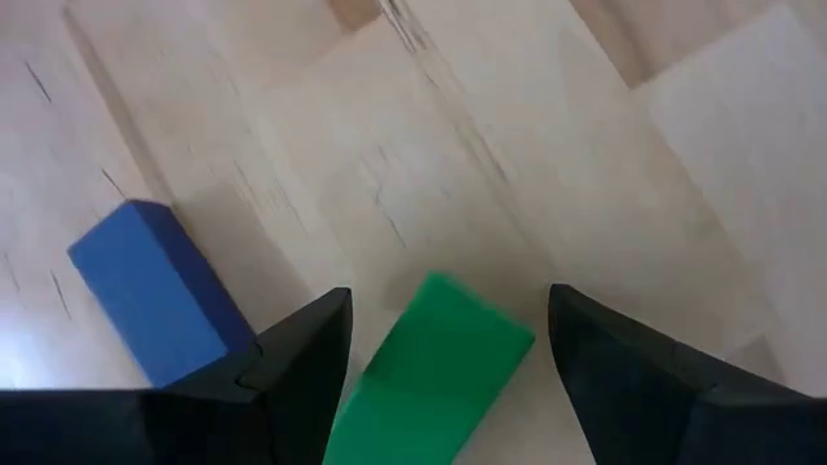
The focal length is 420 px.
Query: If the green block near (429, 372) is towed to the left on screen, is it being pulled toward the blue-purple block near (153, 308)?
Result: yes
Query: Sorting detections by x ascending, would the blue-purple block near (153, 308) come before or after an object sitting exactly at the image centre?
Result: before
